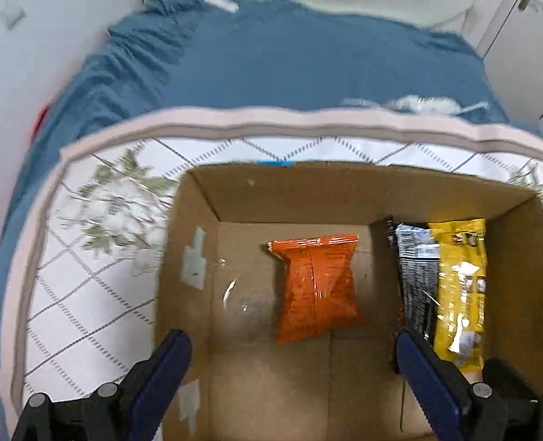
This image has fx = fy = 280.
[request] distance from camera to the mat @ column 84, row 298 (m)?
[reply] 0.248 meters.
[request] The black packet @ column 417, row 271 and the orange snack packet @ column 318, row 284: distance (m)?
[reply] 0.094 meters.
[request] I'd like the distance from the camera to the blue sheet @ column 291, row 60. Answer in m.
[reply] 0.729 meters.
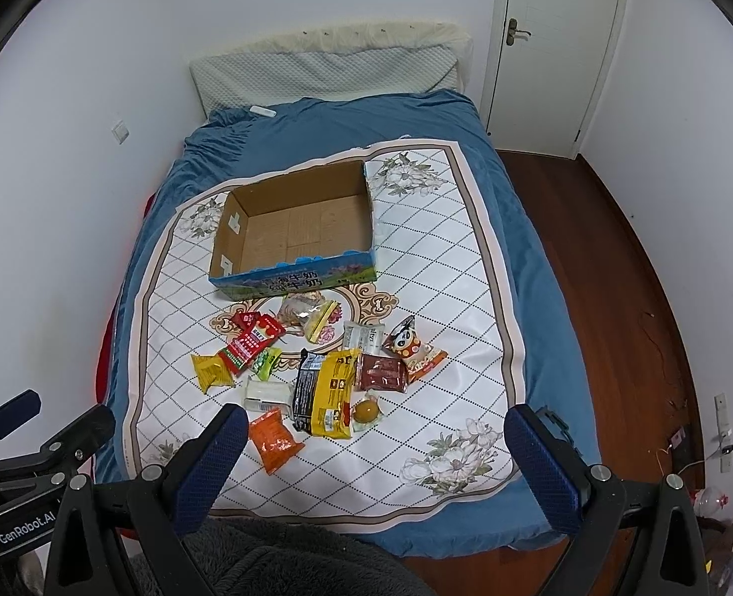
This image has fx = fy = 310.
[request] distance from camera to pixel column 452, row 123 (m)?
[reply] 1.195 meters.
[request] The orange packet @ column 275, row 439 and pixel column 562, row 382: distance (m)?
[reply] 0.700 meters.
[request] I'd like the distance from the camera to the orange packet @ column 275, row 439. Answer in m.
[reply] 0.492 meters.
